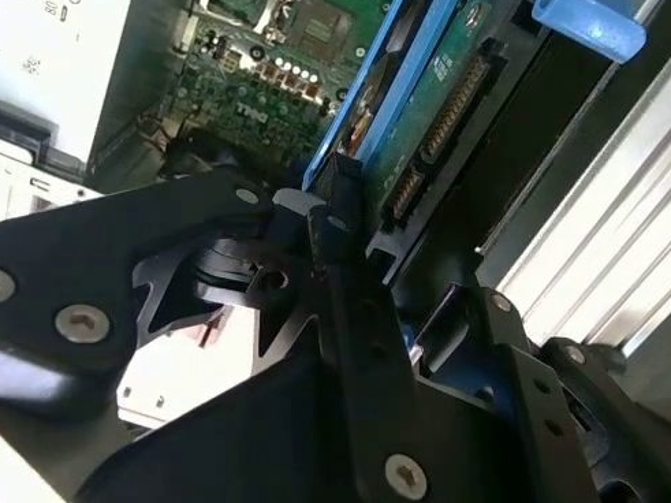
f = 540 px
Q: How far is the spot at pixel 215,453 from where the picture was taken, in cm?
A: About 6.5 cm.
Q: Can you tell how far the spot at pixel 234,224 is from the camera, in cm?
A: About 10.8 cm.
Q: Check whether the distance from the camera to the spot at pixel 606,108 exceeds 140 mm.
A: Yep.
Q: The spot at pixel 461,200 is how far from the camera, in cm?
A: About 12.5 cm.
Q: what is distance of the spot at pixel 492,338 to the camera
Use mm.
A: About 108 mm.
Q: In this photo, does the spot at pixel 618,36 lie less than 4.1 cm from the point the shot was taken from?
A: Nope.
